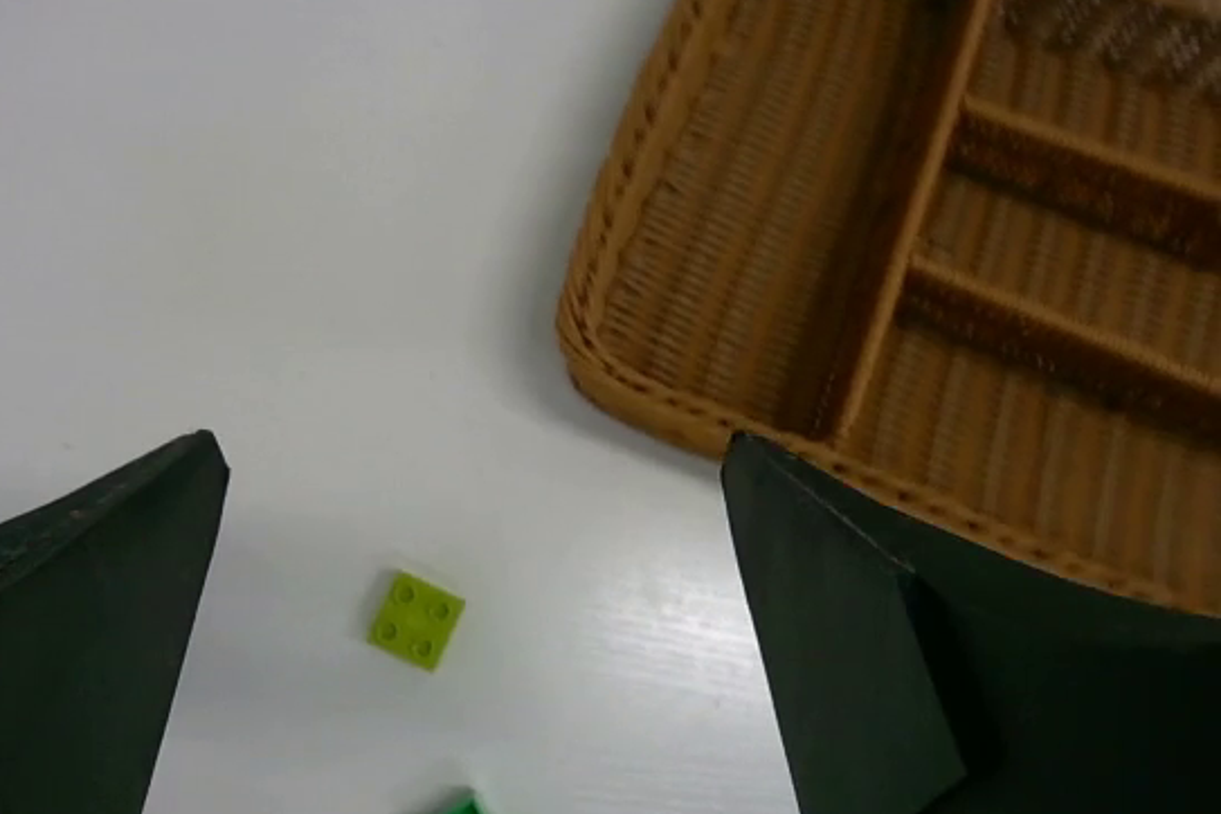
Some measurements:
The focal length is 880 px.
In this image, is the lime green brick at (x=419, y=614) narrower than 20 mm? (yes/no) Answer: no
